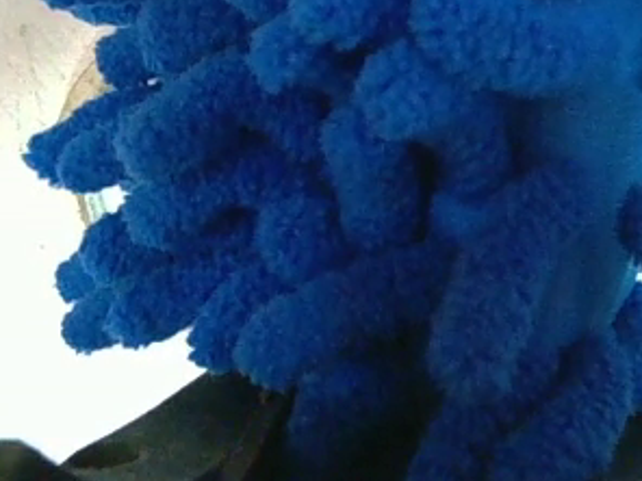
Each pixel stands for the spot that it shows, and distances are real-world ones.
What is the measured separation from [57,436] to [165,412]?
0.184m

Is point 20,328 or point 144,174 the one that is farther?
point 20,328

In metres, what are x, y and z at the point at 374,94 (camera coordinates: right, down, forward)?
(0.005, -0.013, 0.076)

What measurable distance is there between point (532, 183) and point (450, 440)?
0.026 metres

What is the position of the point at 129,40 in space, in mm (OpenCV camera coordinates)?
(-22, -24, 102)

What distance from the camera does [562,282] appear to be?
0.083m

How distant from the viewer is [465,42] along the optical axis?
70mm

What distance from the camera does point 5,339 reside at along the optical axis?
0.249m

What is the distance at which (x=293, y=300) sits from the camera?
89 millimetres

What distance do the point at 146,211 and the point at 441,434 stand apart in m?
0.039

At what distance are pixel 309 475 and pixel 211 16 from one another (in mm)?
49

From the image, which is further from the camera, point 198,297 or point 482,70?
point 198,297

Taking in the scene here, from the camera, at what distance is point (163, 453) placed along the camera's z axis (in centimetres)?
7.7

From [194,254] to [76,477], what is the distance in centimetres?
5.7

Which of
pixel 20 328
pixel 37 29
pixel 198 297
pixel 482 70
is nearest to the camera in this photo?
pixel 482 70

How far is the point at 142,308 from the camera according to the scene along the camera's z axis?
0.099 meters

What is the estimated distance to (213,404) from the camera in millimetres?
94

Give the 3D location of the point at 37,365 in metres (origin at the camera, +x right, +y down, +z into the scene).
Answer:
(-0.079, 0.035, 0.251)

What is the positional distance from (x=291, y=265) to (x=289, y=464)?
0.069 feet

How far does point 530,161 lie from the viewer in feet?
0.263

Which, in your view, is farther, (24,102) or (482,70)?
(24,102)

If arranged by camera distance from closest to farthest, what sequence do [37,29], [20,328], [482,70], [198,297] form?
[482,70], [198,297], [37,29], [20,328]

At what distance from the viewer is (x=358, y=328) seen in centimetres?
8.6
